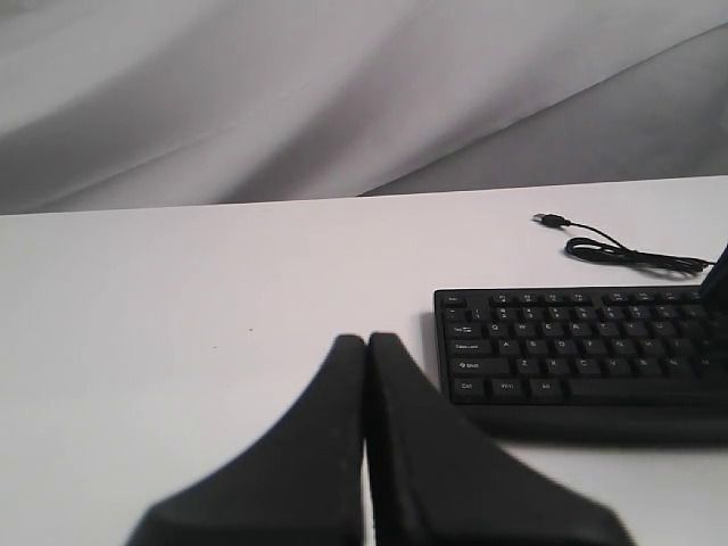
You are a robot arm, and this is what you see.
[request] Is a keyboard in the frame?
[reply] yes
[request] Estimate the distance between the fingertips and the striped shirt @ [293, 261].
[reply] no striped shirt in view
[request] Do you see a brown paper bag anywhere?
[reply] no
